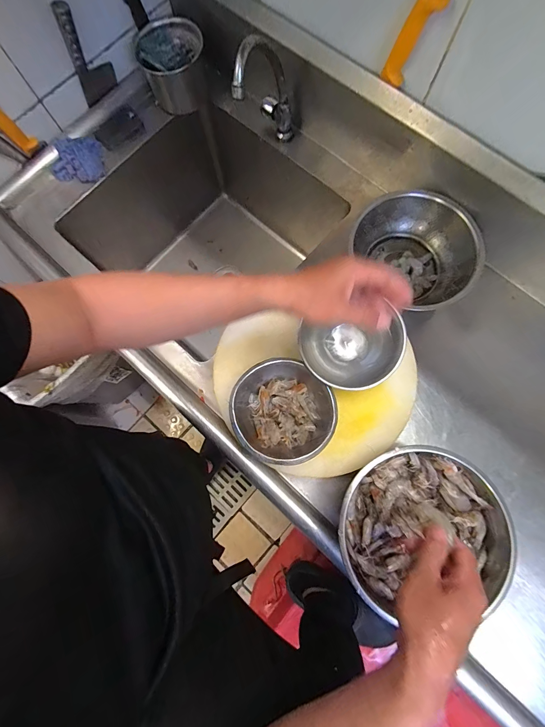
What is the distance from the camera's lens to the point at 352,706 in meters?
0.287

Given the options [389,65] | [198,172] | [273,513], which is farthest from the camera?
[273,513]

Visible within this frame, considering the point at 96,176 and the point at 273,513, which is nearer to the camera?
the point at 96,176

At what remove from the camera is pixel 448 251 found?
26.11 inches

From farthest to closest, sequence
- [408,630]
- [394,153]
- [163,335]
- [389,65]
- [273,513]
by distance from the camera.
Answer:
[273,513], [394,153], [389,65], [163,335], [408,630]

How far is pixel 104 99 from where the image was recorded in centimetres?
75.1

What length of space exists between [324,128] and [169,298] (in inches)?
24.12

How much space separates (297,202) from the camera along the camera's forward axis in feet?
3.345

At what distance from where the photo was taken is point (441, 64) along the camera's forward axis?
1.629 ft

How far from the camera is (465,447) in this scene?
614mm

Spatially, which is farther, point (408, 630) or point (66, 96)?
point (66, 96)

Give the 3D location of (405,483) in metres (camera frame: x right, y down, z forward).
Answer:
(0.222, 0.200, 0.529)

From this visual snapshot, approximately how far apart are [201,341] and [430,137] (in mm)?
769

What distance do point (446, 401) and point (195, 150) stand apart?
33.22 inches

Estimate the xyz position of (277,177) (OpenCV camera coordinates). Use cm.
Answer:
(1.6, -55.9, 95.5)

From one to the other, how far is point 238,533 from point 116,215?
1.217 metres

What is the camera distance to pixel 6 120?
65.0cm

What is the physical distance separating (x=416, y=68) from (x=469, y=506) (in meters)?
0.711

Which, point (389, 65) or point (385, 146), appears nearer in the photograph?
point (389, 65)

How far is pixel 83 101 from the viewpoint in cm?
73.4

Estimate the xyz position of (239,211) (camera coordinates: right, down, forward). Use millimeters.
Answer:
(-109, -505, 1055)

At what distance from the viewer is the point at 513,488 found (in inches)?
23.19

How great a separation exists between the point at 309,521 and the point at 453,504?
240mm
